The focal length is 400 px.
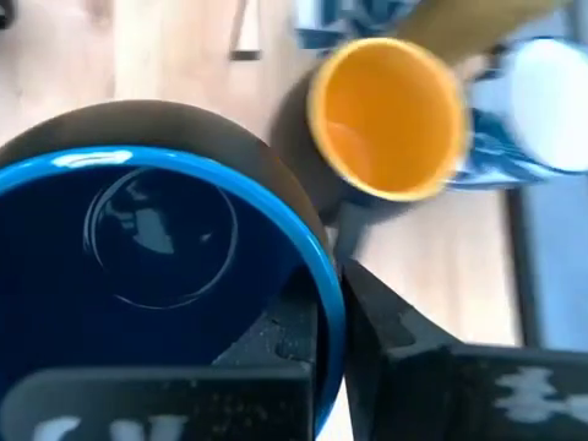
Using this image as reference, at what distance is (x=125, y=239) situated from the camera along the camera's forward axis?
156mm

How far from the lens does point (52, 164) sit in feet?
0.23

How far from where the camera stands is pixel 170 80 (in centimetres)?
42.8

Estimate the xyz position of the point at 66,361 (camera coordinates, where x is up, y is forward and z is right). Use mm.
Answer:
(-46, 126, -74)

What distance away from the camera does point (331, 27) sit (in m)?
0.29

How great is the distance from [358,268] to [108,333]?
9.9 centimetres

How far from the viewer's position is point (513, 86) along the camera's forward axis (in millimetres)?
220

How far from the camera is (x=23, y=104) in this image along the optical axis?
386 mm

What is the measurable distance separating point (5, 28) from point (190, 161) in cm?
45.9

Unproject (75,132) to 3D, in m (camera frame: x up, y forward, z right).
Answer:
(0.018, 0.077, -0.044)

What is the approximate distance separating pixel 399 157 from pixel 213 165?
0.17m

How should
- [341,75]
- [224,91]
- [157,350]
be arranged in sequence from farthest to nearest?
[224,91] → [341,75] → [157,350]

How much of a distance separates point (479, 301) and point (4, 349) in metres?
0.49

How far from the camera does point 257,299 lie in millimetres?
148

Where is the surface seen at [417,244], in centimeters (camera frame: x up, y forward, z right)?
(-2.8, 47.9, 14.6)

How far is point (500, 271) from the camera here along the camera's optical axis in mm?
505

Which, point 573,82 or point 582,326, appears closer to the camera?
point 573,82

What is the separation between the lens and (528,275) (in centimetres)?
50.9

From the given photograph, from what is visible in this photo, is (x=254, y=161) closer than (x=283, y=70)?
Yes

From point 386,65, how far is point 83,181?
16.5 centimetres

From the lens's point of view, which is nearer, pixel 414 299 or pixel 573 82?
pixel 573 82

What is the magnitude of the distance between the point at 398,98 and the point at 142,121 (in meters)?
0.18

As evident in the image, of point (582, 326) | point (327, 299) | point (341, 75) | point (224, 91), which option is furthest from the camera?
point (582, 326)
